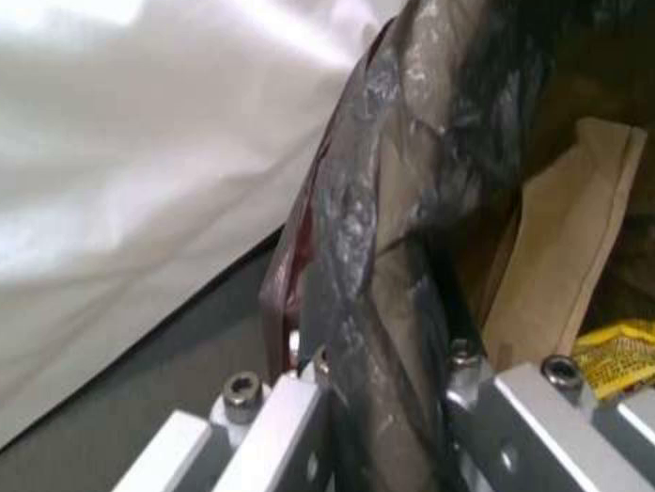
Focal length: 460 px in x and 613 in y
how far away is pixel (426, 177) from the camera in this shot
Measure in mm.
Answer:
About 104 mm
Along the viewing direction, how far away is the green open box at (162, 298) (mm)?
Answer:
Not in this picture
The crinkled dark bag at (393, 198) — depth (mm)?
Answer:
About 103 mm
